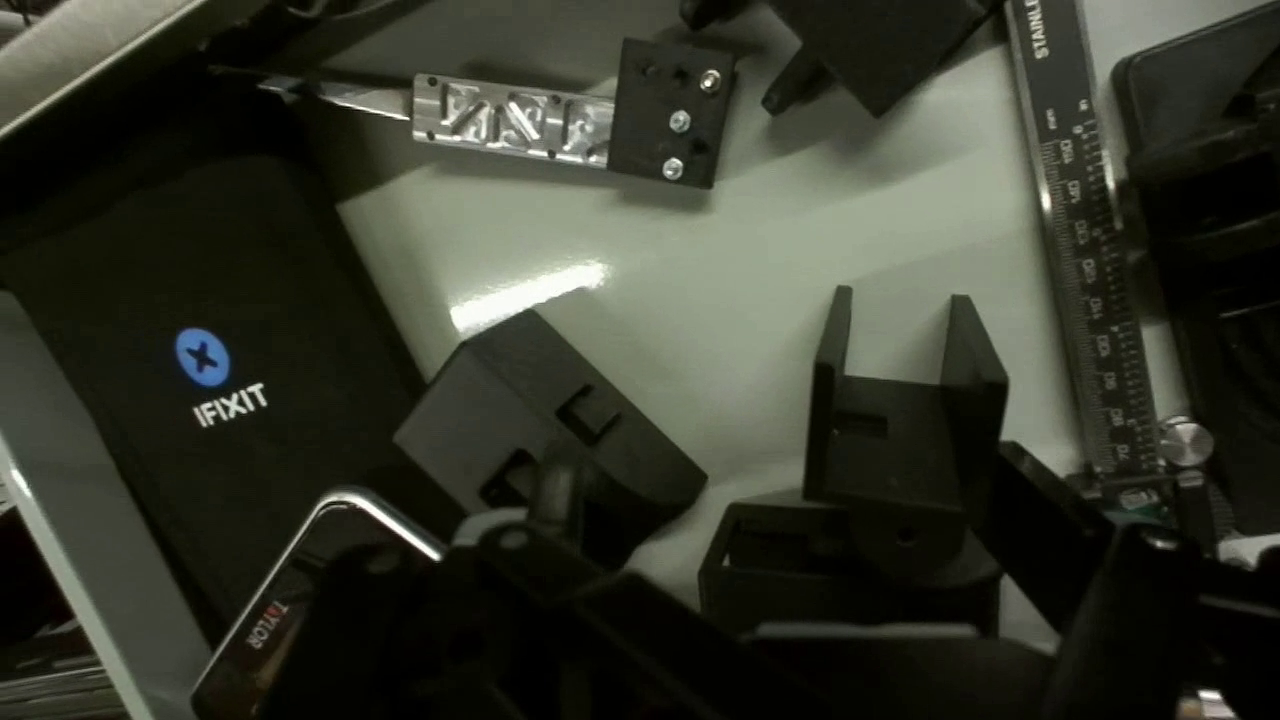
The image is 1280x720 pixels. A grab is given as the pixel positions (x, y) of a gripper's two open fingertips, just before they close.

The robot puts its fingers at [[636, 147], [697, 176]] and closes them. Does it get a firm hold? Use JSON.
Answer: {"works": false, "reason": "too_narrow"}

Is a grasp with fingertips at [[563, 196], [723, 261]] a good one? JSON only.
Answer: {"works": false, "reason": "misses"}

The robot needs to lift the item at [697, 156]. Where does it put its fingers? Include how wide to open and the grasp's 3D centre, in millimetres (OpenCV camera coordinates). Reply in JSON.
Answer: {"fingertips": [[592, 100], [769, 131]], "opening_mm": 53, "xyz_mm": [10, -71, 208]}

